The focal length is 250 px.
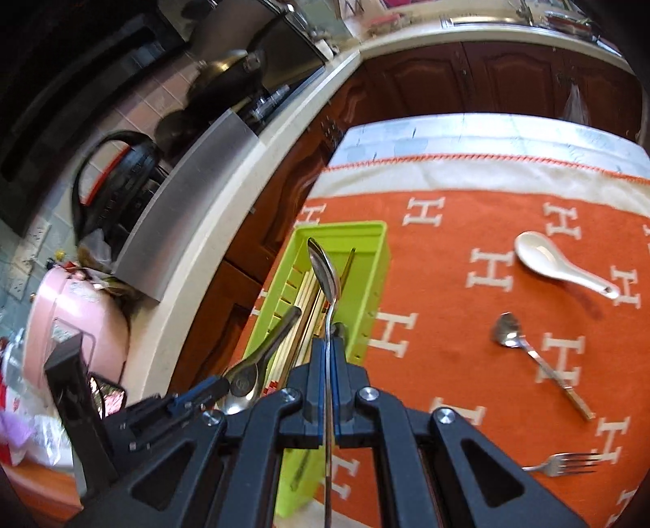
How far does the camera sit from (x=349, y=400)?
0.077 m

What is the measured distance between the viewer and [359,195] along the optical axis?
342 mm

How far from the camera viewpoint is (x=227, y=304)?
38.0 centimetres

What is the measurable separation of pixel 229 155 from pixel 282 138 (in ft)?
0.330

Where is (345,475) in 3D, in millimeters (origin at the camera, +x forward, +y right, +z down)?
(180, 18, 183)

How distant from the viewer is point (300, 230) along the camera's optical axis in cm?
30.0

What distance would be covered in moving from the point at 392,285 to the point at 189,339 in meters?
0.296

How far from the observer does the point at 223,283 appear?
37.0cm

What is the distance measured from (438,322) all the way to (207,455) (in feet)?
0.695

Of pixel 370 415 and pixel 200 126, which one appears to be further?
pixel 200 126

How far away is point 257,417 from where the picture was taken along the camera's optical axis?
0.066m

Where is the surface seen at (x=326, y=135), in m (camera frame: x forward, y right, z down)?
(0.519, 0.002, -0.344)

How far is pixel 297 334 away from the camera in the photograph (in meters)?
0.277

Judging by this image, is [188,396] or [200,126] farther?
[200,126]

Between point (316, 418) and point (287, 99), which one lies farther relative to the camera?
point (287, 99)

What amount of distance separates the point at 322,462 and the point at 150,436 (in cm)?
15.6

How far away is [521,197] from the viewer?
21.2cm
